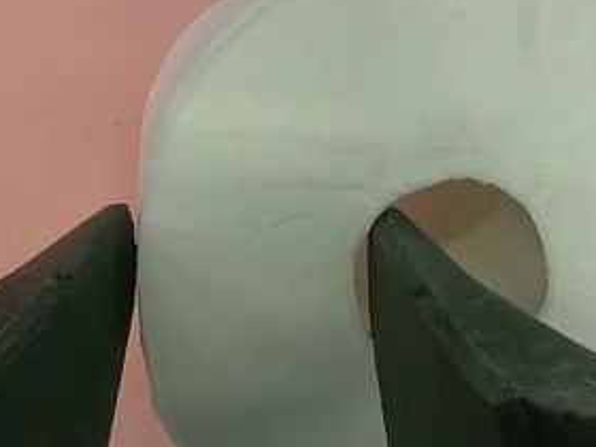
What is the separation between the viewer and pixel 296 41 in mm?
125

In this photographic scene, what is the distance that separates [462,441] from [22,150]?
181mm

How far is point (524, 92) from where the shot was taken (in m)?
0.13

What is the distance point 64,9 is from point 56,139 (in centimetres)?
4.2

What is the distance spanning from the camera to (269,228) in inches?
5.25

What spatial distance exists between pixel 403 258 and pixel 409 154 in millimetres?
23

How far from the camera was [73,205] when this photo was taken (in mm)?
229

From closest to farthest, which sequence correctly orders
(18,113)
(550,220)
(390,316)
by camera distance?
(390,316)
(550,220)
(18,113)

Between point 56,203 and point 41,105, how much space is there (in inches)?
1.14

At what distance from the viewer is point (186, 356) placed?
138 millimetres

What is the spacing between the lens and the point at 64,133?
234 millimetres

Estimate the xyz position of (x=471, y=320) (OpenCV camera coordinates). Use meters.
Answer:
(0.019, 0.010, 0.093)

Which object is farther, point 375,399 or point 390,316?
point 375,399

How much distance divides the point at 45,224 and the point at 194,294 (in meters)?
0.10

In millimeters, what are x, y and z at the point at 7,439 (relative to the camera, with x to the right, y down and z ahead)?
(-28, 21, 84)

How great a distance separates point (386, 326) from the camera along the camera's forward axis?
0.12 metres

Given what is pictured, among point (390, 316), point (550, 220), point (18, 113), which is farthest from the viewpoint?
point (18, 113)

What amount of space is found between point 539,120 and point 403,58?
0.082ft

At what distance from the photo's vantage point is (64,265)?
11.1 centimetres

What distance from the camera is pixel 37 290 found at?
0.10 metres

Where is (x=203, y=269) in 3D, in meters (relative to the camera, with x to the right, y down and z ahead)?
(-0.015, 0.007, 0.134)

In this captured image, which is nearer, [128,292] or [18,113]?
[128,292]

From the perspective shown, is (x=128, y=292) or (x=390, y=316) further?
(x=128, y=292)
